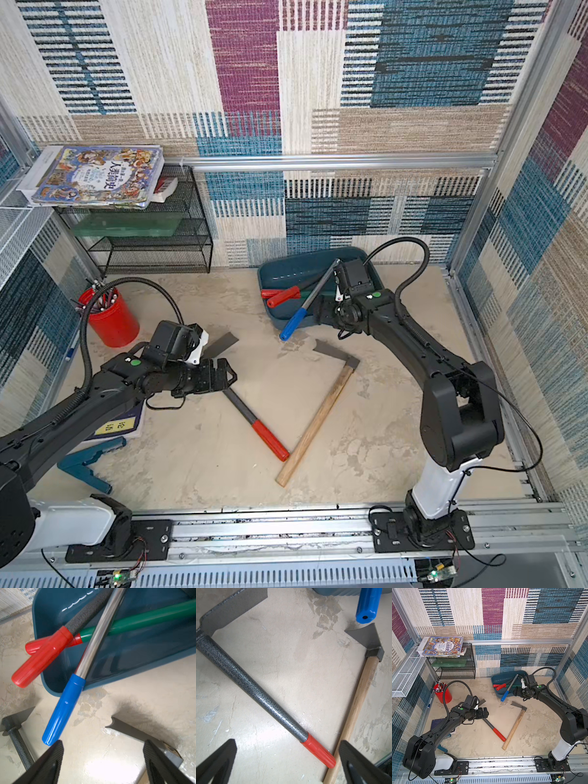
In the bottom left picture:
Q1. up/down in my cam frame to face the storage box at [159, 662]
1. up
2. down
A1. 1.

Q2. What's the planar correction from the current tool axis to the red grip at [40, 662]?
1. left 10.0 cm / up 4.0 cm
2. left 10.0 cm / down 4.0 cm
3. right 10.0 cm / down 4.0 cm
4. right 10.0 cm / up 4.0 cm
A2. 1.

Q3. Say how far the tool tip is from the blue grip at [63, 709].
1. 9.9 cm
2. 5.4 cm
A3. 1.

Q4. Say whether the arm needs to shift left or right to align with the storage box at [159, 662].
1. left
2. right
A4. 2.

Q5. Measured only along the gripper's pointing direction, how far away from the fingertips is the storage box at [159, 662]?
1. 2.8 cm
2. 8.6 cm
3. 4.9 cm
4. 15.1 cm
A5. 2.

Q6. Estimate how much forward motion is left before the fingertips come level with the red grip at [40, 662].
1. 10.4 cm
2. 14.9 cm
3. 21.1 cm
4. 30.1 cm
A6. 1.

